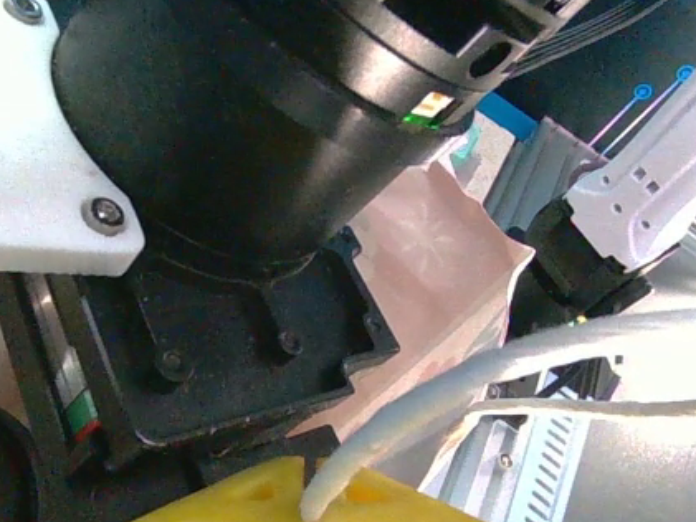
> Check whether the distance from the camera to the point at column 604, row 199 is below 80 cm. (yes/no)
Yes.
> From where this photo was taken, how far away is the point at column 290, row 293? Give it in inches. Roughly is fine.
Somewhere near 4 in.
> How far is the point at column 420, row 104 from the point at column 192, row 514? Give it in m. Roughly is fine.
I get 0.06 m.
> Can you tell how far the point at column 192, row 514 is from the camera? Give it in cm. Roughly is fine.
Approximately 7 cm.
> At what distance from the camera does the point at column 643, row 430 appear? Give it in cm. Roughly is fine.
The camera is 55 cm from the point at column 643, row 430.
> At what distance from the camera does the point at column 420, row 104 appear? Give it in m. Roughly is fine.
Roughly 0.08 m from the viewpoint.
